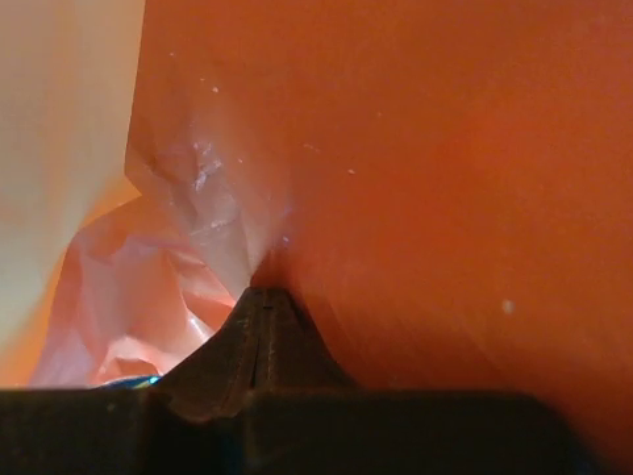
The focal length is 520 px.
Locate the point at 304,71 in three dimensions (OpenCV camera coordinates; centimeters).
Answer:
(-0.2, -3.1, 9.5)

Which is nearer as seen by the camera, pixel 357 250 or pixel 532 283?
pixel 532 283

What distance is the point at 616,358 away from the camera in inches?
2.53

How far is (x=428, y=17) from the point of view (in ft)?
0.223

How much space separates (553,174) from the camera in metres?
0.062

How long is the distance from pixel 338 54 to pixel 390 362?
6.1 cm

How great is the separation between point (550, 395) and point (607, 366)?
0.011m

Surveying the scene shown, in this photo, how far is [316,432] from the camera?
3.2cm

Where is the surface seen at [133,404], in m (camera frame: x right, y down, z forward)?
(-0.013, 0.012, 0.035)

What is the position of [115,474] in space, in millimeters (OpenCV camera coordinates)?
(-13, 15, 32)

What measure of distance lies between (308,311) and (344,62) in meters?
0.064

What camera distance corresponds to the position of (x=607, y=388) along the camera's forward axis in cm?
6.7

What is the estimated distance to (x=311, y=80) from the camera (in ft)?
0.310

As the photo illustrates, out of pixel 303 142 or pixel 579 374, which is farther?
pixel 303 142

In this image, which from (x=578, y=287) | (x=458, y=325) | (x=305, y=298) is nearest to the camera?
(x=578, y=287)

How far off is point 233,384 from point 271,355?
15 mm

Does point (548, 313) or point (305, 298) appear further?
point (305, 298)

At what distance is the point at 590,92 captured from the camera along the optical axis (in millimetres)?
55

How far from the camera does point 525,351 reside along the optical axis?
7.6 centimetres

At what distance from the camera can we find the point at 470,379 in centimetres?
8.9

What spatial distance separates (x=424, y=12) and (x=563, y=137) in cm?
2.5

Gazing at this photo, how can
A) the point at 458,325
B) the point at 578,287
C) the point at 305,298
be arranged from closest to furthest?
1. the point at 578,287
2. the point at 458,325
3. the point at 305,298
